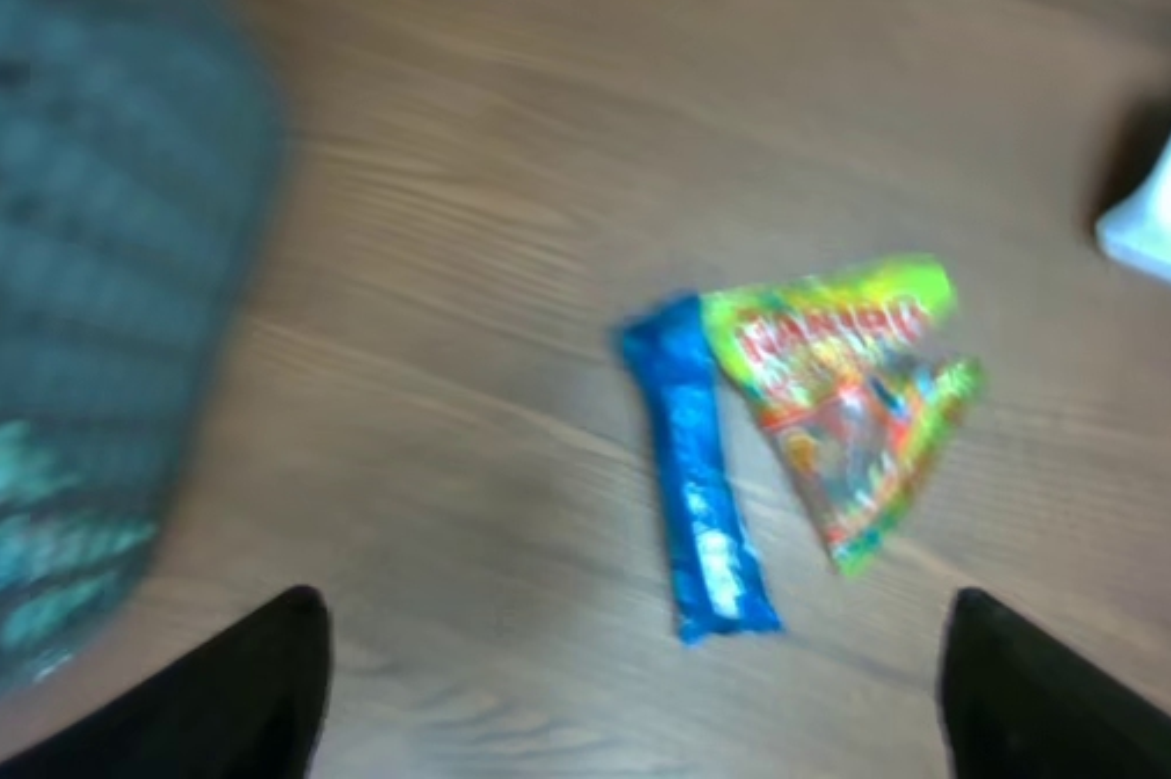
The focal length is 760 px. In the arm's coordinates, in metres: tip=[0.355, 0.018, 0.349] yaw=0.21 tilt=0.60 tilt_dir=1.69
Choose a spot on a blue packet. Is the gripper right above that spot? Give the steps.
Blue packet: at (724, 606)
Where the gripper would land: (588, 506)
Offset right in the image ~ 0.074 m
Offset up in the image ~ -0.052 m
Image right, in the arm's axes = (cos(yaw), sin(yaw)) = (cos(0.21), sin(0.21)) = (0.978, 0.208)
Image up, in the arm's axes = (-sin(yaw), cos(yaw)) = (-0.208, 0.978)
Move = offset right * image right + offset up * image up = 0.074 * (0.978, 0.208) + (-0.052) * (-0.208, 0.978) = (0.083, -0.035) m
Goal = tip + move = (0.355, 0.018) + (0.083, -0.035) = (0.438, -0.017) m
Distance to move = sqrt(0.083**2 + (-0.035)**2) = 0.090 m
Lined up (within 0.02 m)? 0.090 >= 0.02, so no
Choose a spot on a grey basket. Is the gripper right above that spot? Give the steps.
Grey basket: at (79, 105)
Where the gripper would land: (588, 506)
Offset right in the image ~ -0.183 m
Offset up in the image ~ 0.145 m
Image right, in the arm's axes = (cos(yaw), sin(yaw)) = (cos(0.21), sin(0.21)) = (0.978, 0.208)
Image up, in the arm's axes = (-sin(yaw), cos(yaw)) = (-0.208, 0.978)
Move = offset right * image right + offset up * image up = -0.183 * (0.978, 0.208) + 0.145 * (-0.208, 0.978) = (-0.209, 0.104) m
Goal = tip + move = (0.355, 0.018) + (-0.209, 0.104) = (0.146, 0.122) m
Distance to move = sqrt((-0.209)**2 + 0.104**2) = 0.233 m
Lined up (within 0.02 m)? 0.233 >= 0.02, so no
